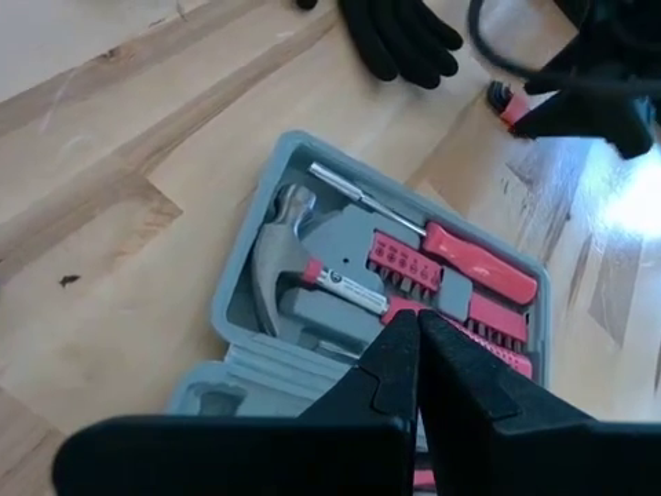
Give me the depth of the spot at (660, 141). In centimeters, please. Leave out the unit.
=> 51.7
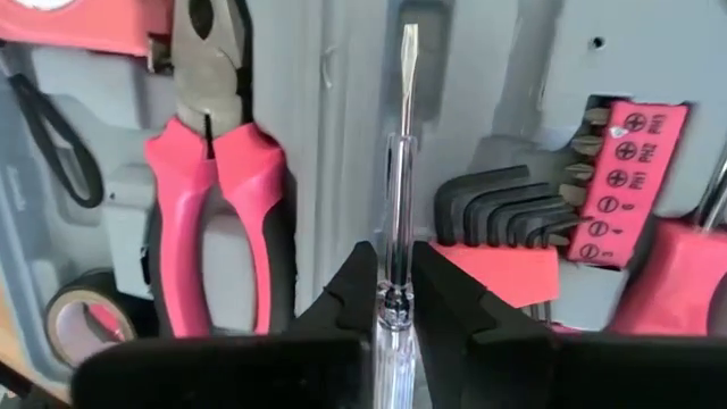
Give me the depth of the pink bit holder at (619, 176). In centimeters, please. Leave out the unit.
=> 9.9
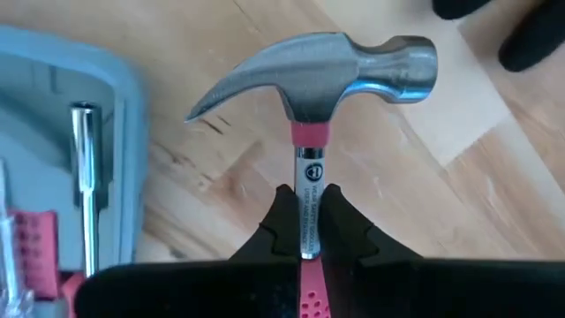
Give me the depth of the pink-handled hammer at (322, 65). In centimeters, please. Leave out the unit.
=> 8.5
